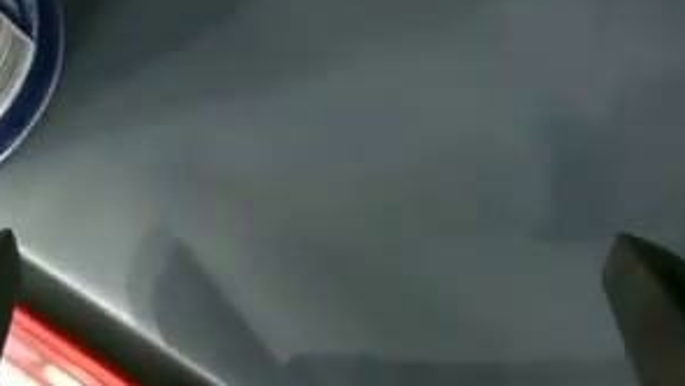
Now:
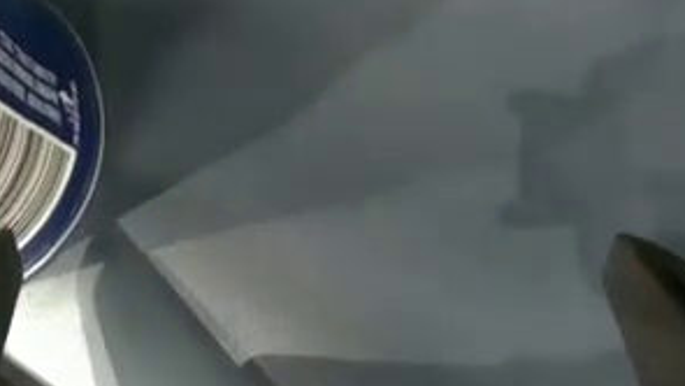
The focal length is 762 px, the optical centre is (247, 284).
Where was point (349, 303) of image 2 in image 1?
[276, 175]
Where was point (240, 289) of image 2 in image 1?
[181, 167]
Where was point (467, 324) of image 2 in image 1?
[379, 188]
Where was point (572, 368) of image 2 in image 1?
[471, 222]
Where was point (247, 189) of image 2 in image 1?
[187, 82]
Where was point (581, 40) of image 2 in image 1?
out of view
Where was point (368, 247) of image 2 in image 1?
[292, 126]
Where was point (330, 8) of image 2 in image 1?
out of view
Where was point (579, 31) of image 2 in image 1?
out of view
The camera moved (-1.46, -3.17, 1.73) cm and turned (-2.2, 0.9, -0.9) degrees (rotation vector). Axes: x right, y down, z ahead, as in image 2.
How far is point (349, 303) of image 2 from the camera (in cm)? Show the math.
Same point in image 1: (276, 175)
Lens distortion: small
Without the rotation = (276, 175) rotated by (2.2, -0.9, 0.9) degrees = (266, 145)
Parallax in y = 145 - 303 = -158 px
Pixels from centre = 145 - 284 = -139 px
Depth = (focal length * move down - pixels from centre * move ahead) / parallax = (762 * (-3.17) - (-139) * 1.73) / (-158) = (-2415.54 - (-240.47)) / (-158) = -2175.07 / (-158) = 13.8 cm
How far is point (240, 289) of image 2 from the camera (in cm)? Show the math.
Same point in image 1: (181, 167)
Lens distortion: small
Without the rotation = (181, 167) rotated by (2.2, -0.9, 0.9) degrees = (171, 136)
Parallax in y = 136 - 289 = -153 px
Pixels from centre = 136 - 284 = -148 px
Depth = (focal length * move down - pixels from centre * move ahead) / parallax = (762 * (-3.17) - (-148) * 1.73) / (-153) = (-2415.54 - (-256.04)) / (-153) = -2159.5 / (-153) = 14.1 cm
